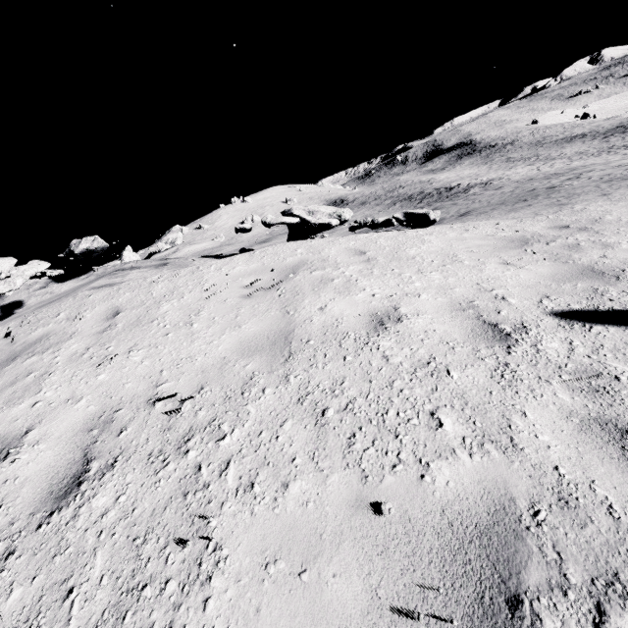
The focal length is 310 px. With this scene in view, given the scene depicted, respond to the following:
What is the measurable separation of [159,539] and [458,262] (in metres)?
4.98

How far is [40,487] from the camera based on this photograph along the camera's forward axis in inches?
106

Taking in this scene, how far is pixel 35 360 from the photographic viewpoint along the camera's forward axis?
427cm

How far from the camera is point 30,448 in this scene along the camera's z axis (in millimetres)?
3041

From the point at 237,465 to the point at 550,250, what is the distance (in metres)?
5.87

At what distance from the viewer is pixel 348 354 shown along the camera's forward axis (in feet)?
10.1

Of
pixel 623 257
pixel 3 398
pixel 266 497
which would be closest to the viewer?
pixel 266 497

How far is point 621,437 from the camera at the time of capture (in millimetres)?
2037

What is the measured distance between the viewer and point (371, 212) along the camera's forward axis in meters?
64.8

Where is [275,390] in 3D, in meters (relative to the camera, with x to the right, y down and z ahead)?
(-0.36, 0.71, 2.95)

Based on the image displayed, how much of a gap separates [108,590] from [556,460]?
2.88 meters

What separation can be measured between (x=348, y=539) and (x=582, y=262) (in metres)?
5.09

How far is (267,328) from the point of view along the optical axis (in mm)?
3865

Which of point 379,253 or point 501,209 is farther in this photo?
point 501,209

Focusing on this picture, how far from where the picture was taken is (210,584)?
1.80 meters

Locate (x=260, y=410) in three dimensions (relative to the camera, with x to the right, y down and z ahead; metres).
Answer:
(-0.47, 0.86, 2.79)

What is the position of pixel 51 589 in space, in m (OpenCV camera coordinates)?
(-1.69, 1.77, 2.02)

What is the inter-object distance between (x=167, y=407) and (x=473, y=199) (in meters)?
25.3

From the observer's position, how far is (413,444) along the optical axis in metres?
2.16

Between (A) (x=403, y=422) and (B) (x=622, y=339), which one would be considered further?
(B) (x=622, y=339)

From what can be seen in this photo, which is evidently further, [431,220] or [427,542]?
[431,220]

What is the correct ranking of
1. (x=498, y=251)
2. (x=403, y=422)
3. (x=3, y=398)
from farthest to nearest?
(x=498, y=251) → (x=3, y=398) → (x=403, y=422)

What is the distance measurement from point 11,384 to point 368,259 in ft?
17.0
